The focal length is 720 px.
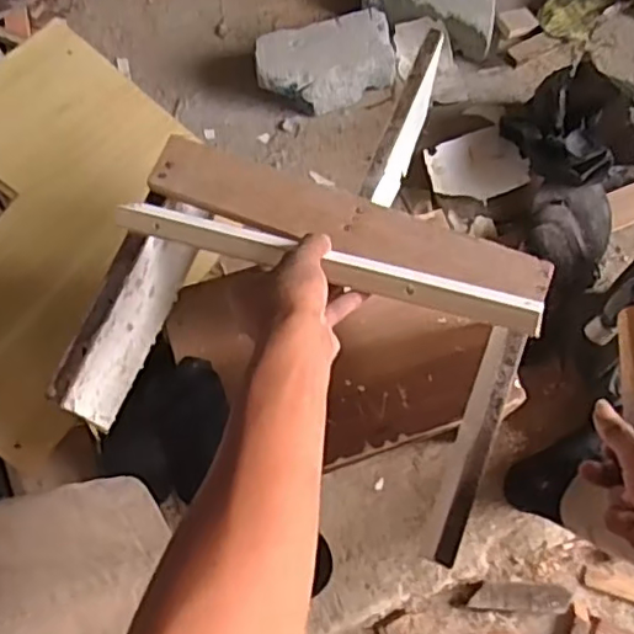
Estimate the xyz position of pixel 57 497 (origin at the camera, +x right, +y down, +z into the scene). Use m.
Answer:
(-0.197, 0.137, 0.554)

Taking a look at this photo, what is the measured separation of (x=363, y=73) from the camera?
1.046m

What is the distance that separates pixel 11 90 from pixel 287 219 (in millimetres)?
535

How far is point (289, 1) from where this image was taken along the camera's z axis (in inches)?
44.54

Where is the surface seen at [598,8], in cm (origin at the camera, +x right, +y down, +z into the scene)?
(43.5, -47.6, 110.0)

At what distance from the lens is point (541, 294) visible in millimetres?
574

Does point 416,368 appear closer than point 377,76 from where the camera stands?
Yes

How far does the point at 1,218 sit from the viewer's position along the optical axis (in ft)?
2.944

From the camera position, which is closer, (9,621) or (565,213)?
(9,621)

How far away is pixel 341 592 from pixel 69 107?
705mm

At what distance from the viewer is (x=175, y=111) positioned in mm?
1088

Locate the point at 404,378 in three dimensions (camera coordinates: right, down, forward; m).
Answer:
(0.088, 0.062, 0.729)

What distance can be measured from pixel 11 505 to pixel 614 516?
1.410 ft

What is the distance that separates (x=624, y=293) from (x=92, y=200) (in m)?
0.644

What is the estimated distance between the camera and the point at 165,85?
1102mm

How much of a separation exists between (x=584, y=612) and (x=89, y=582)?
0.633 meters

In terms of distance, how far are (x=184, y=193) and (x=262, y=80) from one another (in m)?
0.491

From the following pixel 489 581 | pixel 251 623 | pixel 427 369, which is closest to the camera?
pixel 251 623

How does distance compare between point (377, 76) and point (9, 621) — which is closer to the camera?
point (9, 621)

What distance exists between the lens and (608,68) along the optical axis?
1109 mm

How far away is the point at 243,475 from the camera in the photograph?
0.367 metres

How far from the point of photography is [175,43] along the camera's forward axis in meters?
1.129

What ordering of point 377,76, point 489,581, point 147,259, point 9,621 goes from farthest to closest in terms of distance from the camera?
point 377,76, point 489,581, point 147,259, point 9,621
